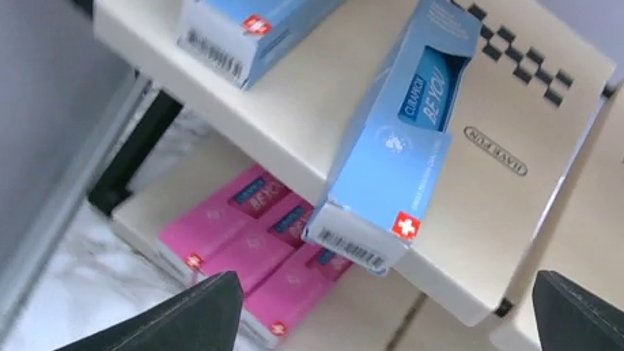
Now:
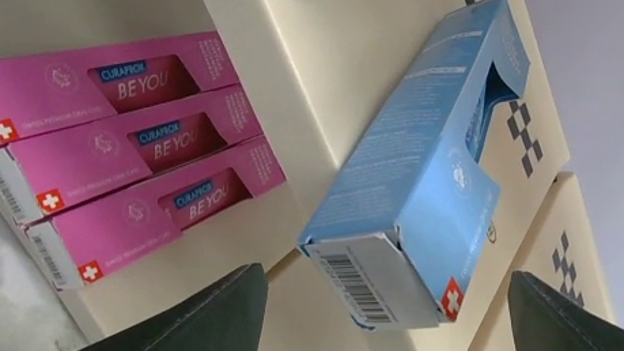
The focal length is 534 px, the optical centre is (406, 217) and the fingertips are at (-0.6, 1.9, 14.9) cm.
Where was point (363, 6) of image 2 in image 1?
[318, 68]
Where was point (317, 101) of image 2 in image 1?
[295, 146]
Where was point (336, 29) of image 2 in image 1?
[297, 95]
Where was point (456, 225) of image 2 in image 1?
[396, 176]
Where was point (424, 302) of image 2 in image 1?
[384, 235]
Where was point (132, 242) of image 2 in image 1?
[299, 300]
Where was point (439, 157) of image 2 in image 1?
[366, 138]
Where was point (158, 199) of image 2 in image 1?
[305, 264]
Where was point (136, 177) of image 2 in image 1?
[284, 255]
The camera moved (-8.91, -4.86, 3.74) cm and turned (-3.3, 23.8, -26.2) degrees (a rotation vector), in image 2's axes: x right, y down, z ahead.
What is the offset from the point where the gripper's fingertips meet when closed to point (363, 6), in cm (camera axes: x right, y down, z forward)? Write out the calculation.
In image 1: (318, 68)
Lens distortion: small
Corrected for the turn = (318, 68) rotated by (3.3, -23.8, 26.2) degrees = (165, -72)
Parallax in x = 165 - 363 = -198 px
Pixels from centre = 165 - 406 = -241 px
Depth = (focal length * move right - pixels from centre * move ahead) / parallax = (534 * (-8.91) - (-241) * 3.74) / (-198) = (-4757.94 - (-901.34)) / (-198) = -3856.6 / (-198) = 19.5 cm
Right of the camera = (x - centre x) * depth / focal length = (363 - 406) * 19.5 / 534 = -1.6 cm
Down from the camera = (y - centre y) * depth / focal length = (6 - 217) * 19.5 / 534 = -7.7 cm
Offset = (right, down, depth) - fingertips = (-1.6, -7.7, 19.5) - (-0.6, 1.9, 14.9) = (-1.0, -9.6, 4.6) cm
Would the fingertips close on that exact spot? no
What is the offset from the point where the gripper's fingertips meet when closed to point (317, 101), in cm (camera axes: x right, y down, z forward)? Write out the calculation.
In image 1: (295, 146)
Lens distortion: small
Corrected for the turn = (295, 146) rotated by (3.3, -23.8, 26.2) degrees = (95, -8)
Parallax in x = 95 - 317 = -222 px
Pixels from centre = 95 - 406 = -311 px
Depth = (focal length * move right - pixels from centre * move ahead) / parallax = (534 * (-8.91) - (-311) * 3.74) / (-222) = (-4757.94 - (-1163.14)) / (-222) = -3594.8 / (-222) = 16.2 cm
Right of the camera = (x - centre x) * depth / focal length = (317 - 406) * 16.2 / 534 = -2.7 cm
Down from the camera = (y - centre y) * depth / focal length = (101 - 217) * 16.2 / 534 = -3.5 cm
Offset = (right, down, depth) - fingertips = (-2.7, -3.5, 16.2) - (-0.6, 1.9, 14.9) = (-2.1, -5.4, 1.3) cm
Would the fingertips close on that exact spot? no
